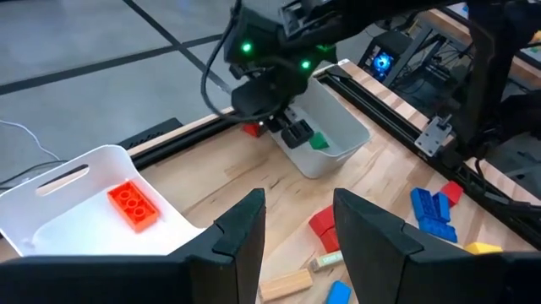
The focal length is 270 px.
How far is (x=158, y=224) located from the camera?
377 millimetres

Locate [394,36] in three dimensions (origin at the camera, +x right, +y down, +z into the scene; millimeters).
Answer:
(914, -889, 2048)

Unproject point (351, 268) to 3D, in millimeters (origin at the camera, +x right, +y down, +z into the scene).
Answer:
(25, 37, 88)

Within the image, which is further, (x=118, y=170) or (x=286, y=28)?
(x=118, y=170)

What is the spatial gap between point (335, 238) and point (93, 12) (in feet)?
8.358

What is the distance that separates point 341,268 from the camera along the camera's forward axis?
0.424 metres

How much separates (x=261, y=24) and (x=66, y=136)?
1460mm

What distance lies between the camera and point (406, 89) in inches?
97.37

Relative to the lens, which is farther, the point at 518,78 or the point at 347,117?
the point at 518,78

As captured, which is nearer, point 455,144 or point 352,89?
point 455,144

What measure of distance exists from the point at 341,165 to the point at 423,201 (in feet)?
0.588

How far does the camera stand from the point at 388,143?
0.664 metres

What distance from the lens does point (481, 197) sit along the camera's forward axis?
608 mm

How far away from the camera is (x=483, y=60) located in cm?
42.4

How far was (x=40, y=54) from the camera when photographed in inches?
65.60

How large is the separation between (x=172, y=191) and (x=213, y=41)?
2.181 meters

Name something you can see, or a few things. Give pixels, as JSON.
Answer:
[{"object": "green block", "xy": [319, 141]}]

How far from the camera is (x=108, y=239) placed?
348 mm
